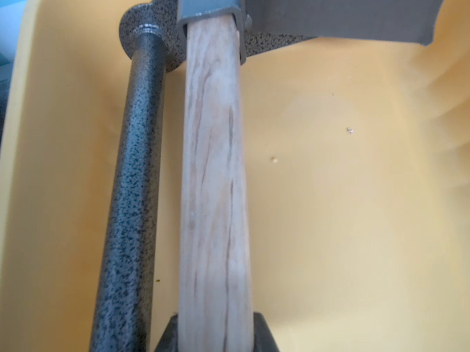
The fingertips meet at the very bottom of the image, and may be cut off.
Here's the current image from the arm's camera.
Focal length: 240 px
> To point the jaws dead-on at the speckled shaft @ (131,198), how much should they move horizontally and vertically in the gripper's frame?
The gripper should go 3.5 cm to the left and 4.4 cm up.
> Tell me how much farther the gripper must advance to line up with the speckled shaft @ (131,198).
About 2.5 cm.
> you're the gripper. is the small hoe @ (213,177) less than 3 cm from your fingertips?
No
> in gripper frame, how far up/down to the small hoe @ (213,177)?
In the gripper's own frame, the vertical correction needed to align with the small hoe @ (213,177) is 5.9 cm up.
